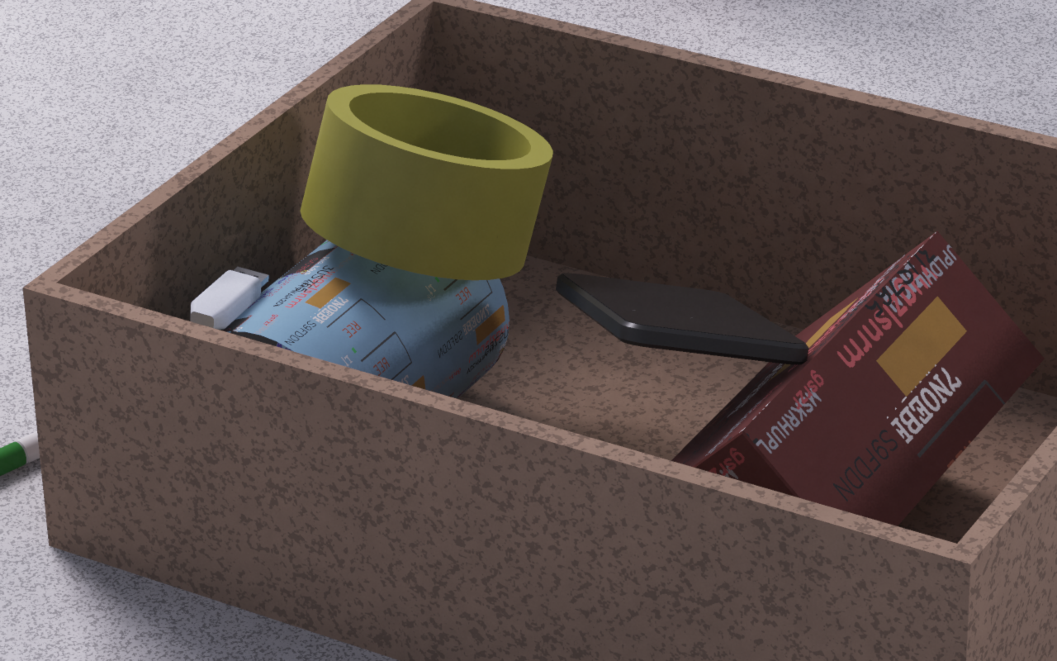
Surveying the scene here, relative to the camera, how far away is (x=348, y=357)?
1.51 metres

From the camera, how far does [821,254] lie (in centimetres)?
164.1

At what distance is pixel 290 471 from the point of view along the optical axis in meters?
1.45

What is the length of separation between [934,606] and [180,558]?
33.3cm

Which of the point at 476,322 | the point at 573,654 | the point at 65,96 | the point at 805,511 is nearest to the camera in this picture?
the point at 805,511

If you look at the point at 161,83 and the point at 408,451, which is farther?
the point at 161,83

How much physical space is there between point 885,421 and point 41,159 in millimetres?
544

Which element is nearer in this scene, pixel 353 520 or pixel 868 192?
pixel 353 520

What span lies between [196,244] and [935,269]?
30.2 centimetres

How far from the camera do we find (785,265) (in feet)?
5.43

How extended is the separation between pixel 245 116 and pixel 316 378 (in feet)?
1.50

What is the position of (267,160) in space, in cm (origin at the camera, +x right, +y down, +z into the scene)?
(-10.9, -7.1, 159.5)

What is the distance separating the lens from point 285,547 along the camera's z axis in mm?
1467

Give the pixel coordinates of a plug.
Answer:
(227, 297)

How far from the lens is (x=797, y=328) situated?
1666mm

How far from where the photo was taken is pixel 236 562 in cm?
148.5

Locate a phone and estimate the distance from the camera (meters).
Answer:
[680,319], 1.454 meters

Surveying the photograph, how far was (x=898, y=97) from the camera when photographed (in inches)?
73.20

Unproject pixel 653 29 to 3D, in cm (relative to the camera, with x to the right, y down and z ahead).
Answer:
(6.3, -15.2, 192.9)
